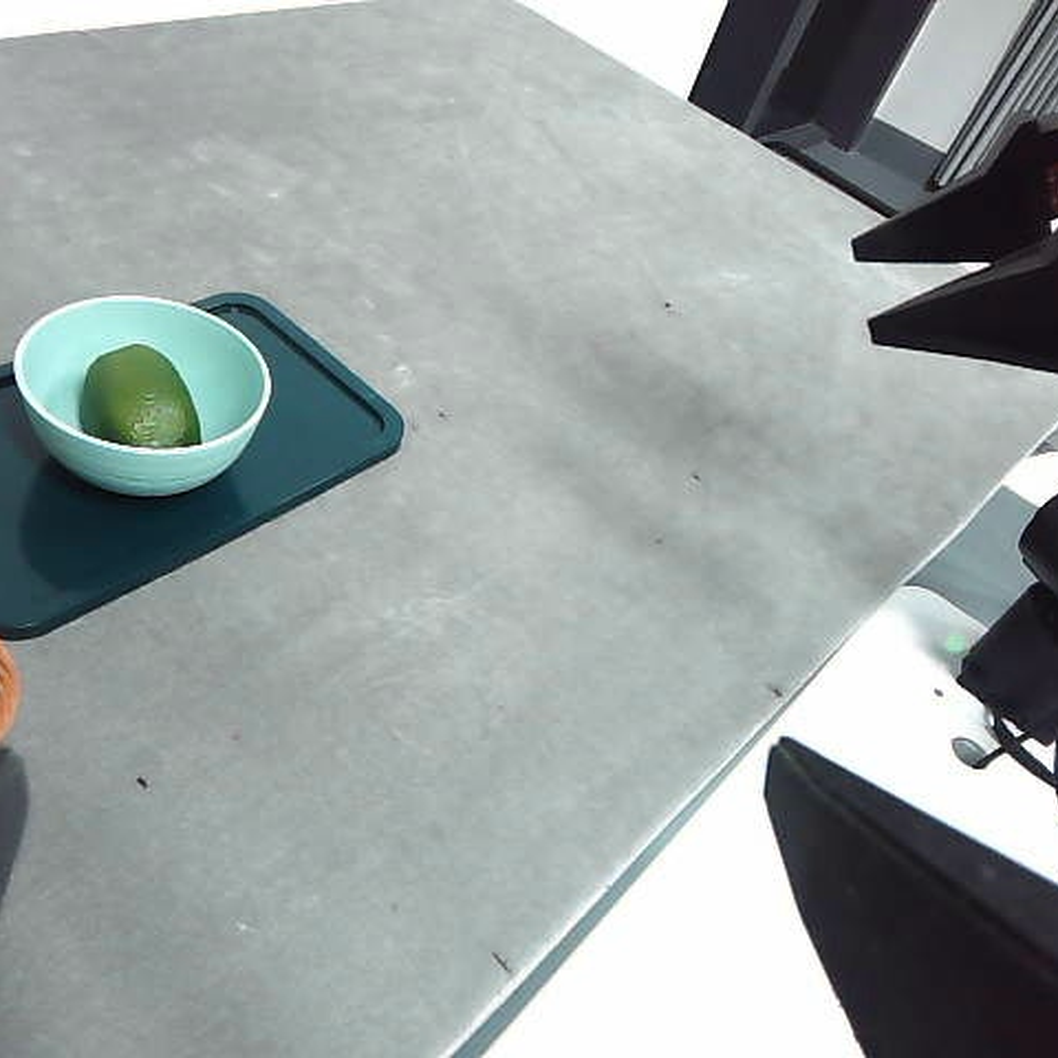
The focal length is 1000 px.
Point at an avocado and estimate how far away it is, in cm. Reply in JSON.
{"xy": [135, 402], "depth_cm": 49.8}
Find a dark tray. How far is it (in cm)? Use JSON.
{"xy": [34, 545], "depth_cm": 47.6}
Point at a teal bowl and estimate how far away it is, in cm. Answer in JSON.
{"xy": [223, 373], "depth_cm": 53.7}
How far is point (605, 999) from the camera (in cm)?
40.7
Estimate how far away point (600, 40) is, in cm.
139.7
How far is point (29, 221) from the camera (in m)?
0.669
